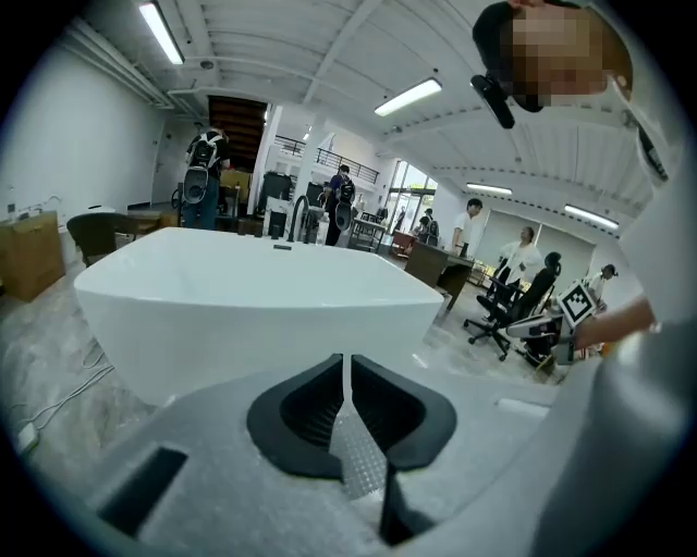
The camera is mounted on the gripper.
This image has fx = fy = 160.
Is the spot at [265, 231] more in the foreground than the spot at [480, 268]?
yes
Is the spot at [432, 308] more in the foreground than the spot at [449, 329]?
yes
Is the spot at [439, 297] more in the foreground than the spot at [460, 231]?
yes
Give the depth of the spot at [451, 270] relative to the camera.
202 cm
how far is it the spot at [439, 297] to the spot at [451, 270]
162 cm
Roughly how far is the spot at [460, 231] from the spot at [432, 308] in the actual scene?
170 cm
